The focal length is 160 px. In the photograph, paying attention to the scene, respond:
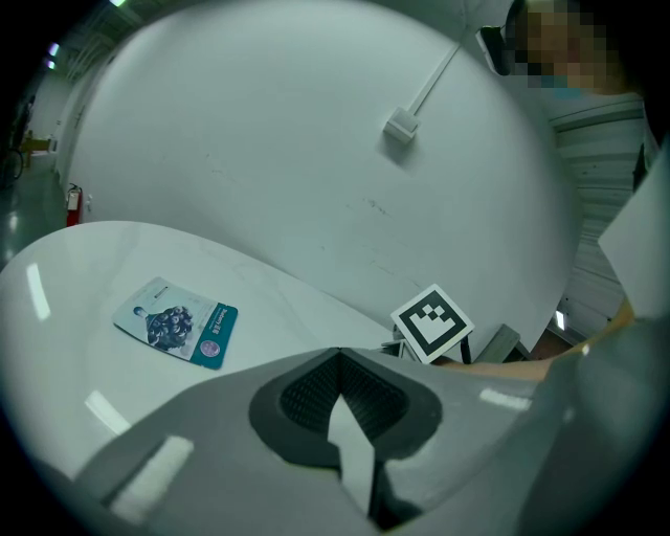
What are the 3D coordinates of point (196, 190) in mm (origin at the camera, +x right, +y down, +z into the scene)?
(-469, -268, 394)

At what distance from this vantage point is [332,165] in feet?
1.33

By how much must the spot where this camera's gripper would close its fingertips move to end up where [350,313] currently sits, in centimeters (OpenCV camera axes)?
(3.4, 8.0, 35.7)

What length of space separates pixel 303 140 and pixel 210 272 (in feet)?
1.40

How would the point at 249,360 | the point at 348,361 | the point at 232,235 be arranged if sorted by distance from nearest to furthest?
the point at 348,361, the point at 249,360, the point at 232,235

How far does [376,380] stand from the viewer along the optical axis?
65mm

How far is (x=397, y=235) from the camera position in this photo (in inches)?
18.26

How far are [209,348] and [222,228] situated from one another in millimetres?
420

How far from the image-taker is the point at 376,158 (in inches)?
15.77

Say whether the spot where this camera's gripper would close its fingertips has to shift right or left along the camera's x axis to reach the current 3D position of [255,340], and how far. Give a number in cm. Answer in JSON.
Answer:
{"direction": "left", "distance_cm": 12.6}

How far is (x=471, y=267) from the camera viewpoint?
0.50m

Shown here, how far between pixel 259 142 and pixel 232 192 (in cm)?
17.0

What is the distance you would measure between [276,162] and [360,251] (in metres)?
0.37

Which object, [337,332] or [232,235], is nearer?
[337,332]

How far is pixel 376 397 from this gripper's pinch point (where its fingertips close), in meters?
0.05

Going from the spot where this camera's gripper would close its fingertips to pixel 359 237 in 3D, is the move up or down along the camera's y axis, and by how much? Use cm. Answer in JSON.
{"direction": "up", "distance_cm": 15.0}

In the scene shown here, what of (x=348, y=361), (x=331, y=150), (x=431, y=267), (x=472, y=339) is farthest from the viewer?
(x=472, y=339)

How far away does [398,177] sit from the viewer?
41.7cm

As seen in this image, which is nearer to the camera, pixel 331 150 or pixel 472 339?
pixel 331 150

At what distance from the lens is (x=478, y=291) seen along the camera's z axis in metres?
0.54

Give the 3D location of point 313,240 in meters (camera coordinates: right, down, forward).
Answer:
(-0.067, -0.087, 0.459)

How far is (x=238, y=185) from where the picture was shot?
404 millimetres

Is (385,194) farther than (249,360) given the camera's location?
Yes

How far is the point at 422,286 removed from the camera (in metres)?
0.51

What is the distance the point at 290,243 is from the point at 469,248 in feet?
2.08

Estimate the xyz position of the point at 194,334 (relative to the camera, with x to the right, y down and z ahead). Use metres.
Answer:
(-0.177, 0.081, 0.149)

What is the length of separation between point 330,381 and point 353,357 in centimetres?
2.2
